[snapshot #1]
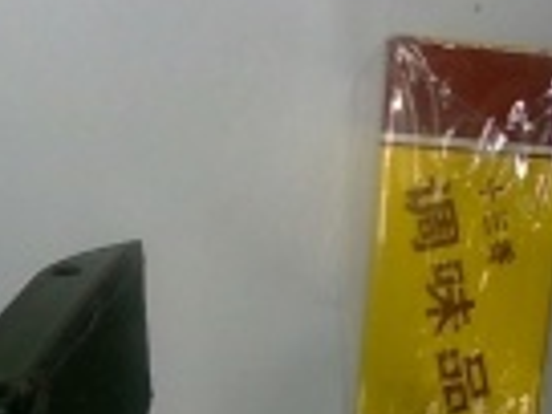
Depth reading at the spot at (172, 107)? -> Somewhere near 22.5 centimetres.
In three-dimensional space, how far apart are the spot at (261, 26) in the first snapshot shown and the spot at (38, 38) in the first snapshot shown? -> Roughly 5.5 centimetres.
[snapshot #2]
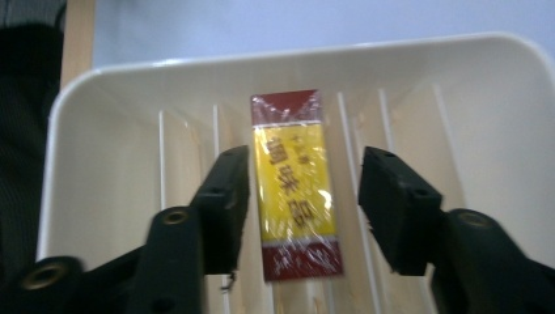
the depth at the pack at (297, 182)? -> Close to 8.8 centimetres.
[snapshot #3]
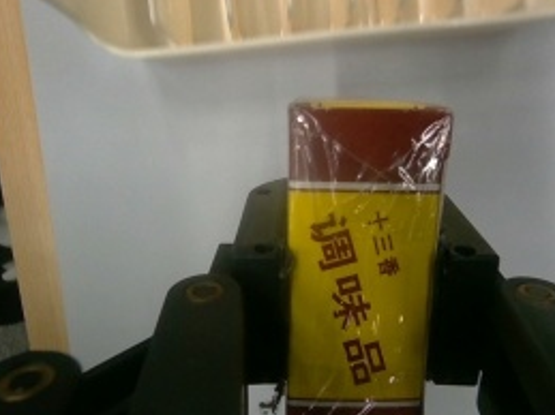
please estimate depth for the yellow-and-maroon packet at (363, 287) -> Roughly 7.9 centimetres.
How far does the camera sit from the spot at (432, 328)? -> Maybe 8.1 centimetres.
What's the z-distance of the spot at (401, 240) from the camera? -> I'd say 7.7 centimetres.
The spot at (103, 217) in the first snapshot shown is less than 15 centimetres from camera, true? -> no
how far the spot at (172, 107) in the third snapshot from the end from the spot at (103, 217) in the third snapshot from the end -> I get 3.3 centimetres.
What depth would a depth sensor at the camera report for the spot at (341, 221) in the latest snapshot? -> Roughly 7.8 centimetres from the viewpoint.
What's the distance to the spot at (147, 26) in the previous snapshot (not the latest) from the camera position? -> Somewhere near 25.0 centimetres.
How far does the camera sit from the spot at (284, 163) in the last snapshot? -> I'd say 25.5 centimetres.
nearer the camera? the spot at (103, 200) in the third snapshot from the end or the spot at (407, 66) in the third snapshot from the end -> The spot at (407, 66) in the third snapshot from the end.
